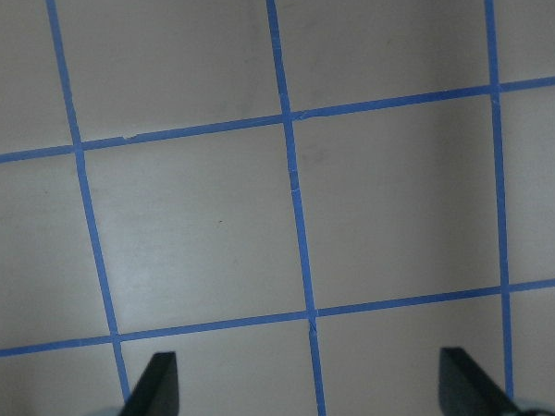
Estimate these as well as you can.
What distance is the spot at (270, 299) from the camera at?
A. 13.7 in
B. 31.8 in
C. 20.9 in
C
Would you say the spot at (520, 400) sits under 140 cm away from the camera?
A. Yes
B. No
A
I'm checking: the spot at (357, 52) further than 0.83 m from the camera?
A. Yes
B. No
B
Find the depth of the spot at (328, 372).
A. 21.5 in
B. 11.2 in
A
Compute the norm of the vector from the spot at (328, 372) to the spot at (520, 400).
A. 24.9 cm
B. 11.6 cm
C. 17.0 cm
A
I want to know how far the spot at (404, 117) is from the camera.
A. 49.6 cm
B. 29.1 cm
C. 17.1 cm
A
